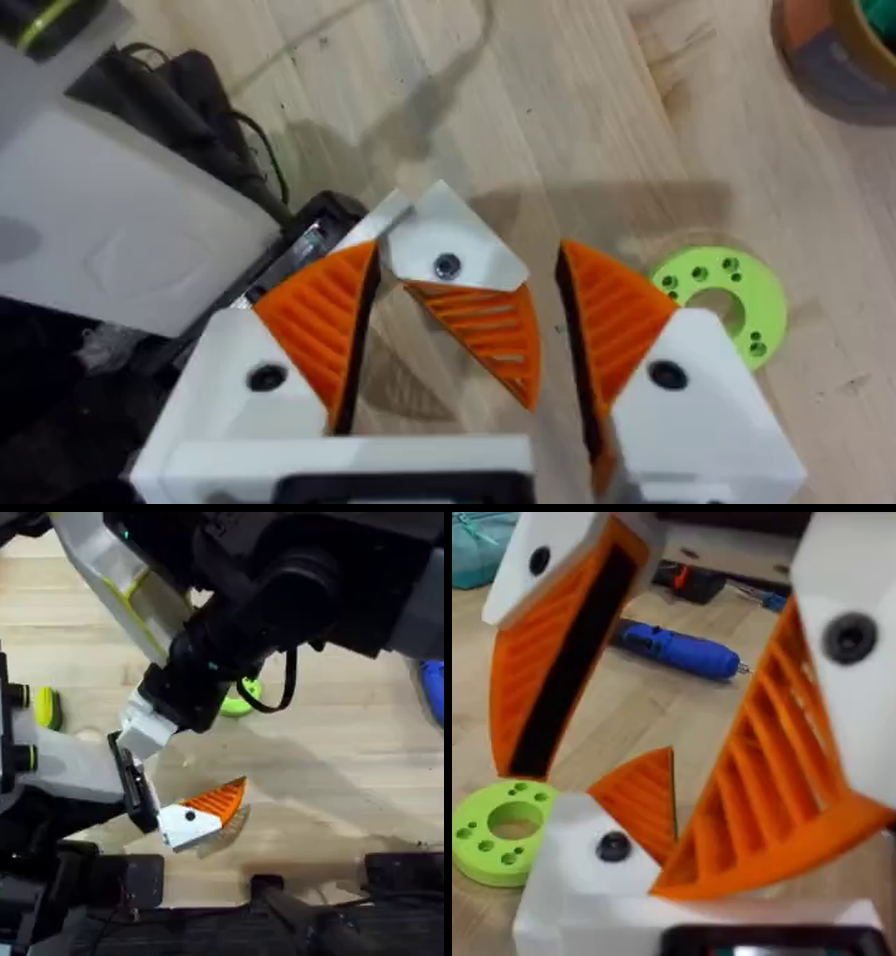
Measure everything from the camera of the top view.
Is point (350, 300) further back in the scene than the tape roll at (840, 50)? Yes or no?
No
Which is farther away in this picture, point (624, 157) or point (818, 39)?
Point (624, 157)
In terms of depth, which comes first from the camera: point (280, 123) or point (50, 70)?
Point (50, 70)
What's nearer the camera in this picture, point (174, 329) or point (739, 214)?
Point (174, 329)
